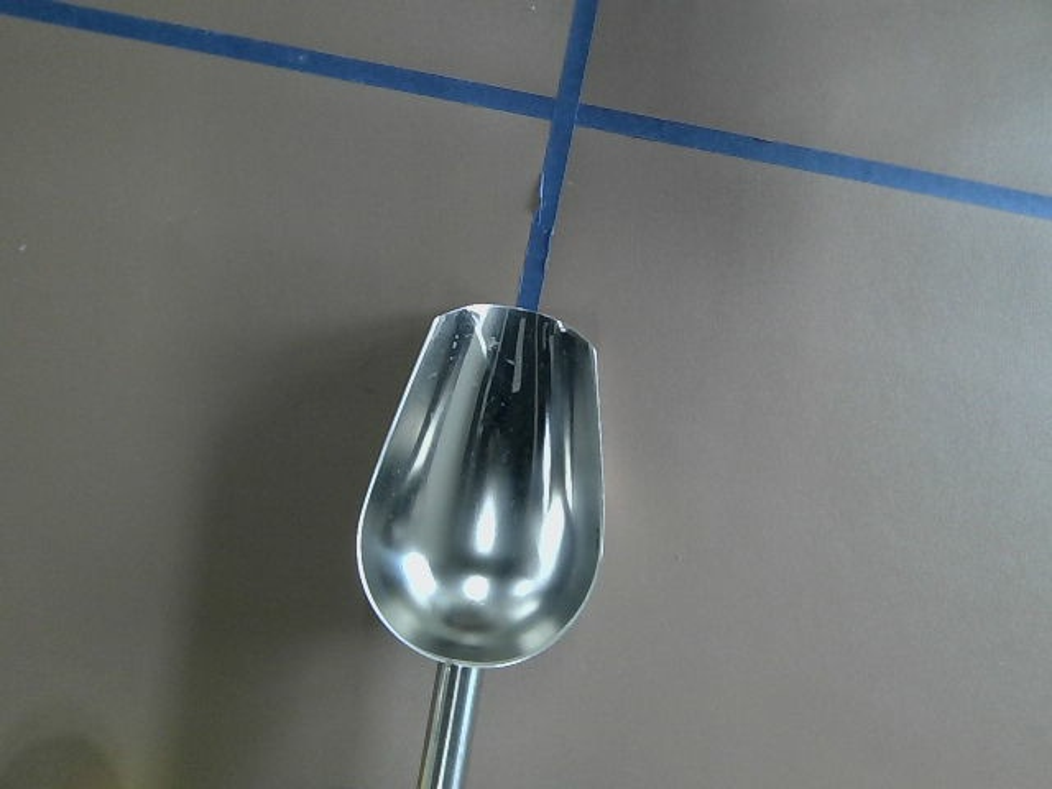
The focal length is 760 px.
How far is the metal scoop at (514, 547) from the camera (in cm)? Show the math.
Physical span ≈ 9.8 cm
Opposite edges: (359, 547), (600, 547)
Span in the image = 600 − 359 = 241 px
Depth = focal length × physical span ÷ span in the image = 760 × 9.8 ÷ 241 = 30.9 cm
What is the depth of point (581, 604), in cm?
30.8
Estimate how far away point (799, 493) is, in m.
0.349
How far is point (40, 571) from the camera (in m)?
0.343
